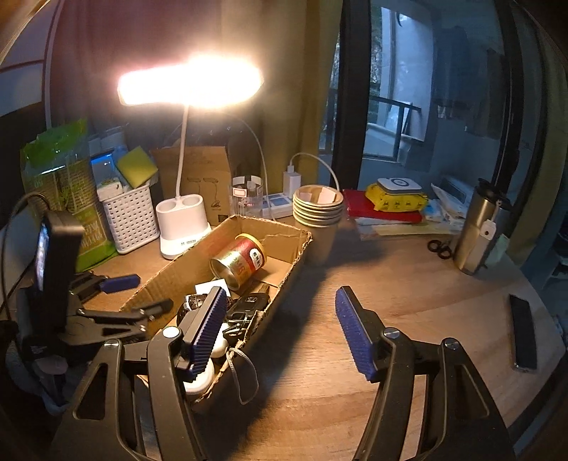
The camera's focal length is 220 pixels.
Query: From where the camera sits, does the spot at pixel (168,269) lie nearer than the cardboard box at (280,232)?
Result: yes
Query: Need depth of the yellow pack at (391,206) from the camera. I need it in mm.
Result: 414 mm
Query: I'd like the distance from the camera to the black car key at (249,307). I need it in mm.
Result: 218 mm
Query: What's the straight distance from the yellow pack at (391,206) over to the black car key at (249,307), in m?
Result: 0.354 m
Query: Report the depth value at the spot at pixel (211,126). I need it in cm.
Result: 41.3 cm
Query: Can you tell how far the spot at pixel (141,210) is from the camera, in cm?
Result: 33.9 cm
